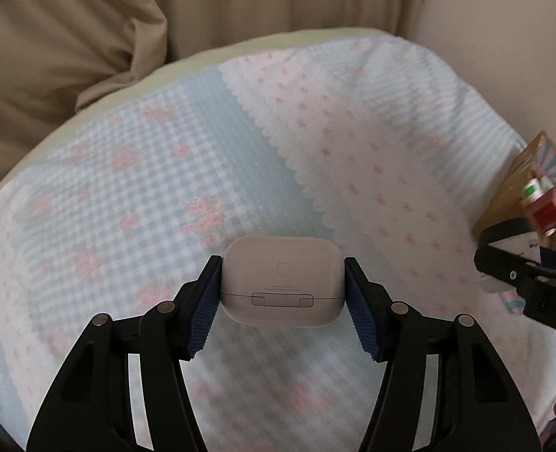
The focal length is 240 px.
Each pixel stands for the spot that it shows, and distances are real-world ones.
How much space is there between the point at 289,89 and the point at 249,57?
12.3 centimetres

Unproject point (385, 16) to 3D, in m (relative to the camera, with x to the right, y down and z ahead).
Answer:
(0.373, -0.718, 0.529)

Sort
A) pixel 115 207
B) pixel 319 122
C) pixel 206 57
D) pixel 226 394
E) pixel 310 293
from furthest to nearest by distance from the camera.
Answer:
pixel 206 57 > pixel 319 122 > pixel 115 207 > pixel 226 394 > pixel 310 293

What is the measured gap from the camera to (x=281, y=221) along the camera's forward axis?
0.27m

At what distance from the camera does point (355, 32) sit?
49.6 centimetres

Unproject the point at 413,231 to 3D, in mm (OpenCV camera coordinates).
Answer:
(167, 10, 265)

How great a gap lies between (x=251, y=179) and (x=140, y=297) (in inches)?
7.63

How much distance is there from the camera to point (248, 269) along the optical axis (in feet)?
0.35

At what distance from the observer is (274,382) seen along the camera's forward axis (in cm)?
19.9

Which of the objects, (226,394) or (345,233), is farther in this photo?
(345,233)

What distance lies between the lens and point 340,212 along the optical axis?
27.9 cm

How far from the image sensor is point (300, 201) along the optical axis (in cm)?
28.5

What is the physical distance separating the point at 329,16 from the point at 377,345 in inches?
31.45

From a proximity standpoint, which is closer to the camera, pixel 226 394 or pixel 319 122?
pixel 226 394

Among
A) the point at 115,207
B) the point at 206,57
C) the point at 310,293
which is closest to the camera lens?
the point at 310,293

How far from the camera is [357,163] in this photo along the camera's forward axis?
309mm

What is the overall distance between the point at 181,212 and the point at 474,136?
0.54 metres

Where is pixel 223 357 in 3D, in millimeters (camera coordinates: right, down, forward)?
(-55, 132, 210)

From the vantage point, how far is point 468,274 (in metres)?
0.24

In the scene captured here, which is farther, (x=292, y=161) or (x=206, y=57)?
(x=206, y=57)

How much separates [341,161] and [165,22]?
0.44 m

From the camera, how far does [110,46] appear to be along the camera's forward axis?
292mm

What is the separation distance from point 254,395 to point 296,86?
0.45 metres
